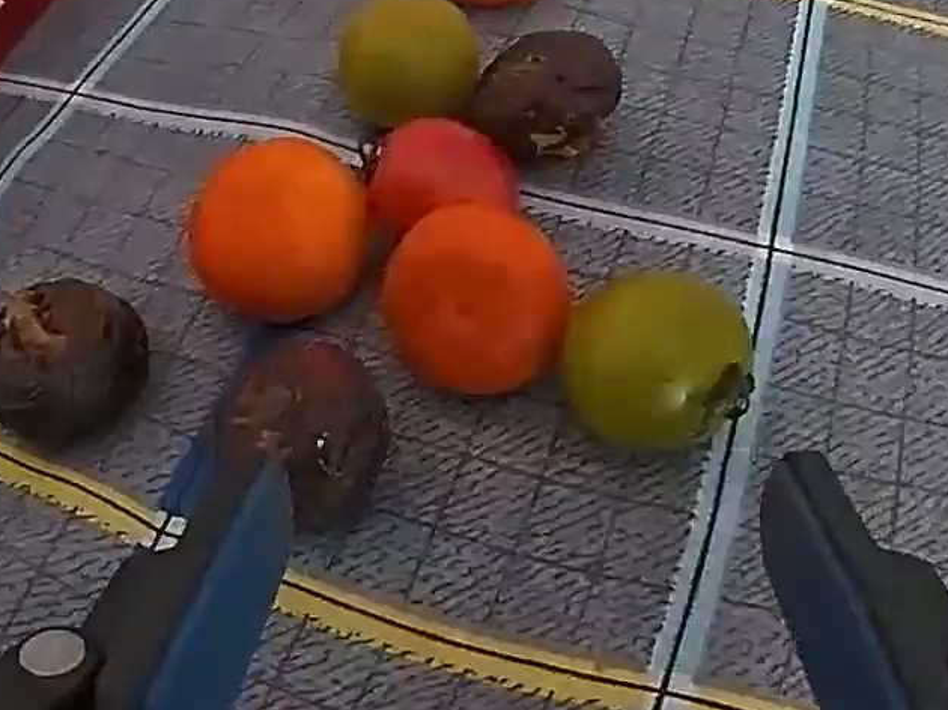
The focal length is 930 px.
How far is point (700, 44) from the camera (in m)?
0.265
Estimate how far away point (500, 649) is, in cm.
15.7
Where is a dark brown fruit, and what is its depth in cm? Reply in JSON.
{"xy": [66, 345], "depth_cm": 17.4}
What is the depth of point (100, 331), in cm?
17.9
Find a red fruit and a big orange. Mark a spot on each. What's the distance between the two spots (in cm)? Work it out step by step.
Red fruit: at (435, 161), depth ≈ 20.1 cm
Big orange: at (276, 215), depth ≈ 18.6 cm
Gap across the image ≈ 3.4 cm
Depth gap = 20.1 − 18.6 = 1.5 cm
Straight-line distance = √(gap across the image² + depth gap²) = √(3.4² + 1.5²) = 3.7 cm
